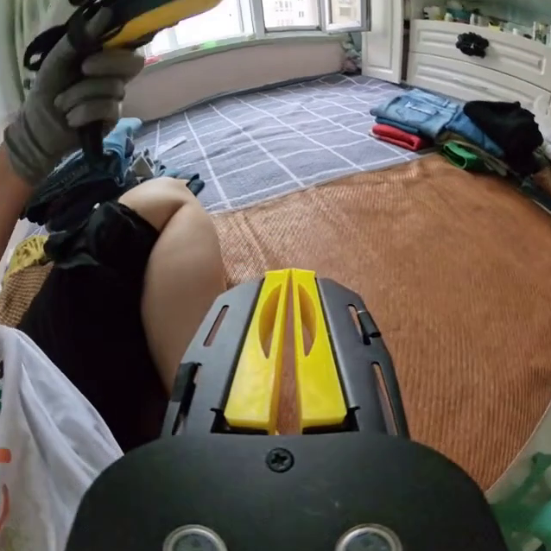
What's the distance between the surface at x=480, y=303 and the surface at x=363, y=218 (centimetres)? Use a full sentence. The surface at x=480, y=303 and the surface at x=363, y=218 sit about 26.4 cm from each other.
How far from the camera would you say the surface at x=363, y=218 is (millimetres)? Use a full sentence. Measured from the camera, the surface at x=363, y=218 is 447 mm away.
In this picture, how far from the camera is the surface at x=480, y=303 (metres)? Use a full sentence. The surface at x=480, y=303 sits 0.290 m from the camera.
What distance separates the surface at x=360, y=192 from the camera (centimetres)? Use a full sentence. In camera coordinates, the surface at x=360, y=192 has a depth of 50.9 cm.
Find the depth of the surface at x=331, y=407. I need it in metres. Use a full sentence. The camera is separated from the surface at x=331, y=407 by 0.062 m.
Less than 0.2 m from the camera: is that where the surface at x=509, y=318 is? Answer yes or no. no
